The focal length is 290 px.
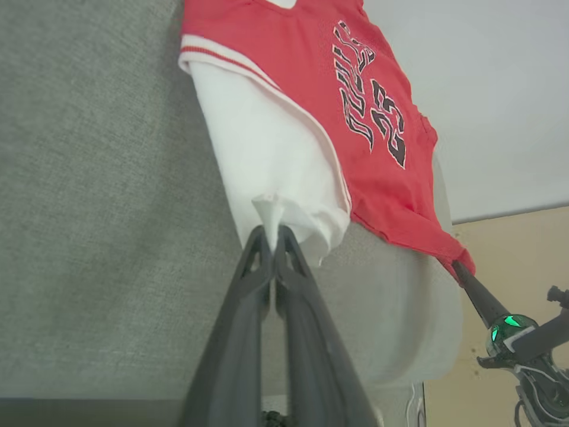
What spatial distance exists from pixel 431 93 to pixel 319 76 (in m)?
0.641

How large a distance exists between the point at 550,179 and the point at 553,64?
57.3 centimetres

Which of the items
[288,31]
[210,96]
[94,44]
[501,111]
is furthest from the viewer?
[501,111]

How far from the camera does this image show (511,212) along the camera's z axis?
4.263 feet

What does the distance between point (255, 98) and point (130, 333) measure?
0.148 meters

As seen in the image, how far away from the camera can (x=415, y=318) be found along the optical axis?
39.8 cm

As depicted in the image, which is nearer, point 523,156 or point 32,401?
point 32,401

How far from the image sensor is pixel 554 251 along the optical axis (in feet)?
3.964

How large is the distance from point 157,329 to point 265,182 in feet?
0.311

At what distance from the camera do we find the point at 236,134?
159 mm

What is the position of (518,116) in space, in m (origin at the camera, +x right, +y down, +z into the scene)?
(0.644, -0.267, 0.832)

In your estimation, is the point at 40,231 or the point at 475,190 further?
the point at 475,190

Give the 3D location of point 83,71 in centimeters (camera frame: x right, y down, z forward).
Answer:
(-8.9, -6.4, 12.1)

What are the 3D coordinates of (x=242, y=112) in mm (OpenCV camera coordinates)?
(-24, -59, 169)

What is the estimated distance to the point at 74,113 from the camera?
0.117m

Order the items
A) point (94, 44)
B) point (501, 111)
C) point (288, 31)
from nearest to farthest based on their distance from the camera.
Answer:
point (94, 44) → point (288, 31) → point (501, 111)

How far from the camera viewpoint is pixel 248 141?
163 mm

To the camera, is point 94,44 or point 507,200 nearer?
point 94,44

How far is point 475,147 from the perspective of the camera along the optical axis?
0.942 meters

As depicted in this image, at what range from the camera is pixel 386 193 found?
33.8cm

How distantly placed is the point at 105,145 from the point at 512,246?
1.587m

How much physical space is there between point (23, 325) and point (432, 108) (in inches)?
36.45

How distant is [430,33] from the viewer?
0.633 meters
